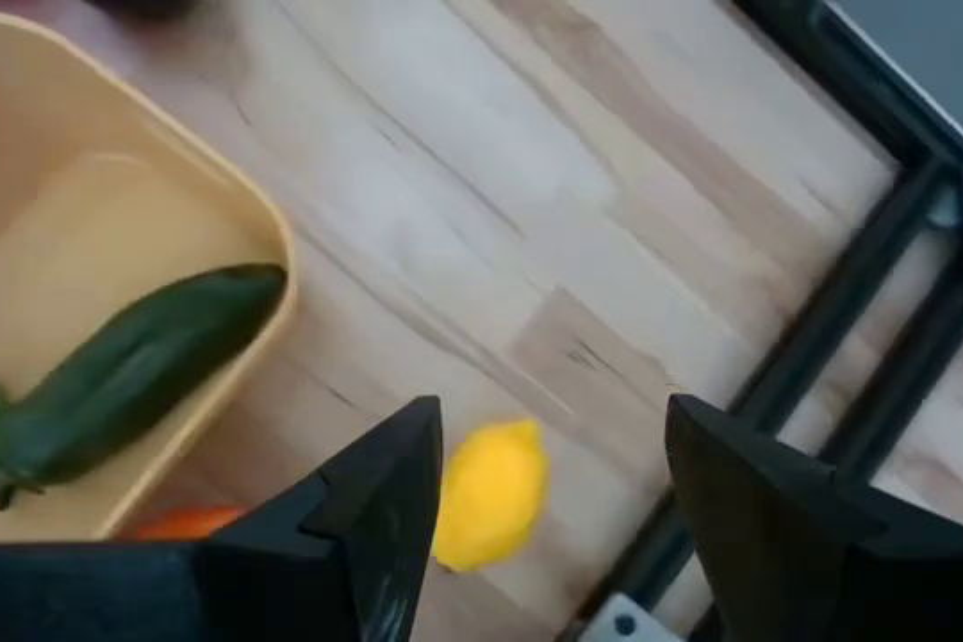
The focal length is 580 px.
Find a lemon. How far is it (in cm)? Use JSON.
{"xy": [491, 500], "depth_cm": 23.4}
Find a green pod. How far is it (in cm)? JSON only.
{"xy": [150, 355], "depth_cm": 22.8}
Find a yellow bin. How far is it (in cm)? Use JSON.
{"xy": [88, 205], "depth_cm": 25.1}
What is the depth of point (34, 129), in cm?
22.8
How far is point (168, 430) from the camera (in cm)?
24.7
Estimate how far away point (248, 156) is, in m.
0.267
